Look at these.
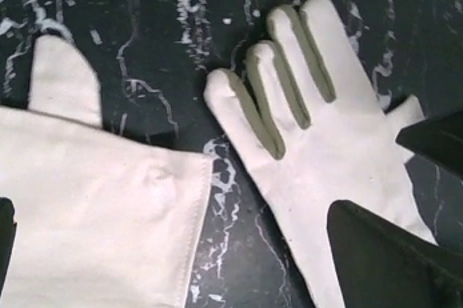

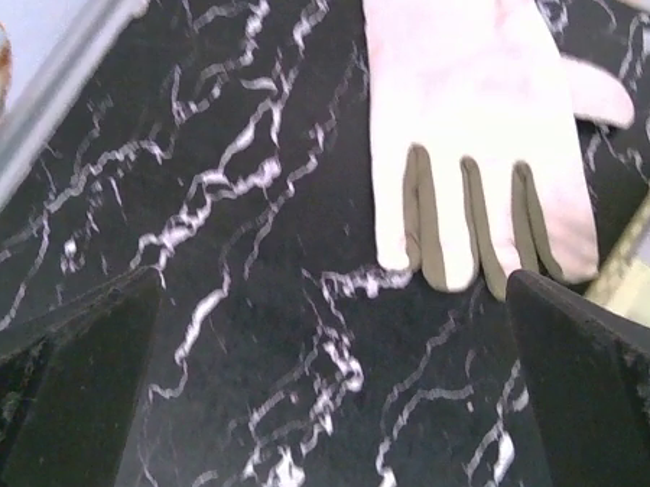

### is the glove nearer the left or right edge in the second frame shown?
Right.

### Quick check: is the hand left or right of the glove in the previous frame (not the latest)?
Left.

